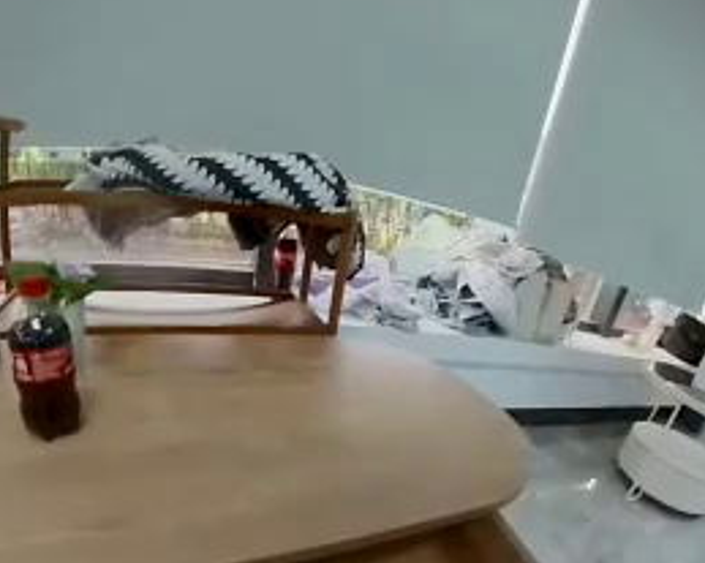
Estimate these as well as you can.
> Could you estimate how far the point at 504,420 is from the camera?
23.0 inches
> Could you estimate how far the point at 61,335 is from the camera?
14.7 inches
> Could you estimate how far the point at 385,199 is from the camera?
64.3 inches
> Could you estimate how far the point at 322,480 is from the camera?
14.8 inches
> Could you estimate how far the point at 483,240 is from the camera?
57.4 inches
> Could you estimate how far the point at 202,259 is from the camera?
51.1 inches
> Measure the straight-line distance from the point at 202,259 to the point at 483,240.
36.2 inches
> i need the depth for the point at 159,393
19.7 inches
